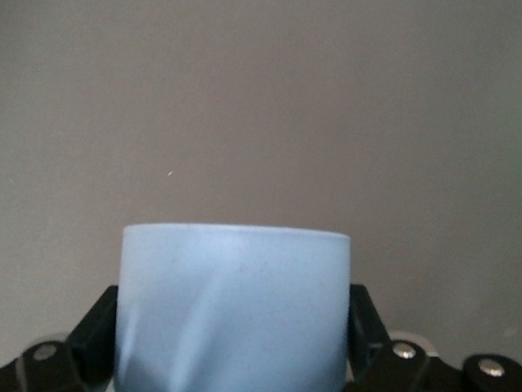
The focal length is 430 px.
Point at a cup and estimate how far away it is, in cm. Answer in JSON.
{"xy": [232, 323], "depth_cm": 10.8}
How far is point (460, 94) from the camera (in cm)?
52.5
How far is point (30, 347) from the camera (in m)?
0.111
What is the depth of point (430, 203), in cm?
55.4
